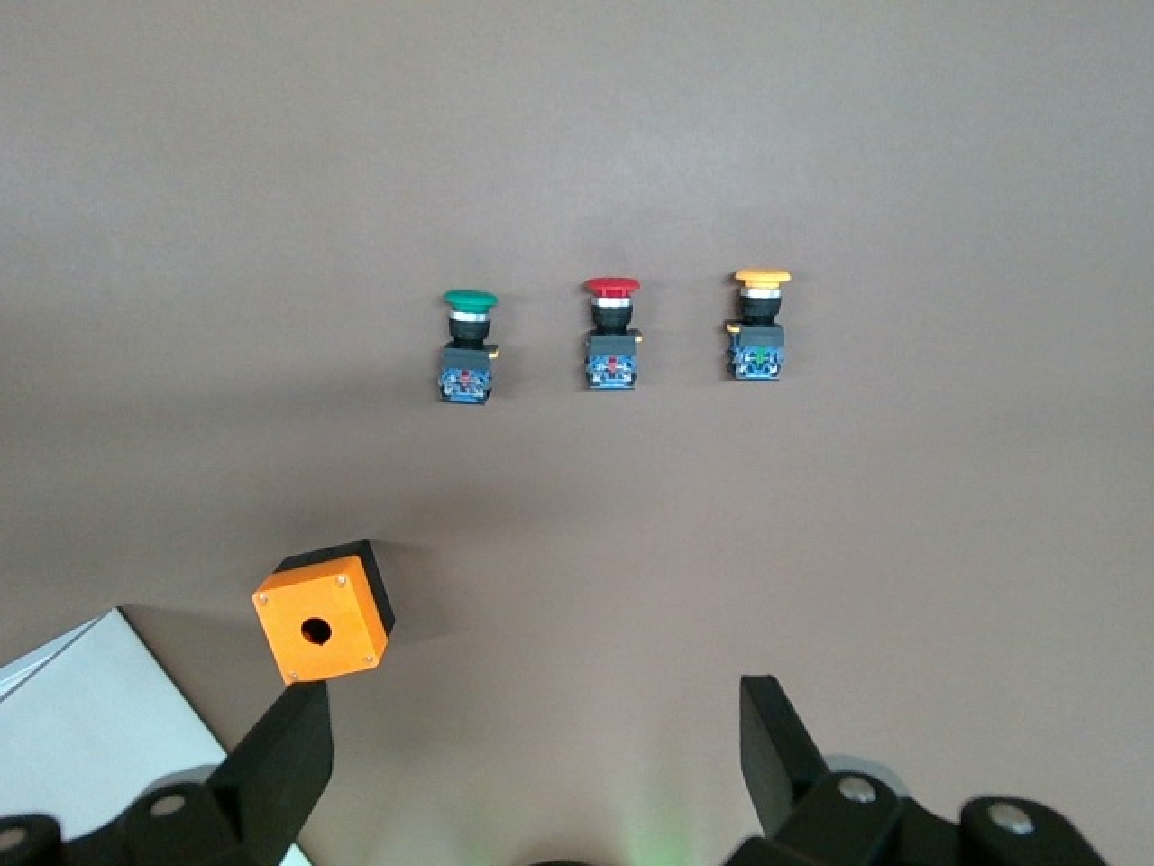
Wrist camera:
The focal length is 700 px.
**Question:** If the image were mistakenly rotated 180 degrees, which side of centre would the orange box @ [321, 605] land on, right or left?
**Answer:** right

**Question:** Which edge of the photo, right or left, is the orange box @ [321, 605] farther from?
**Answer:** right

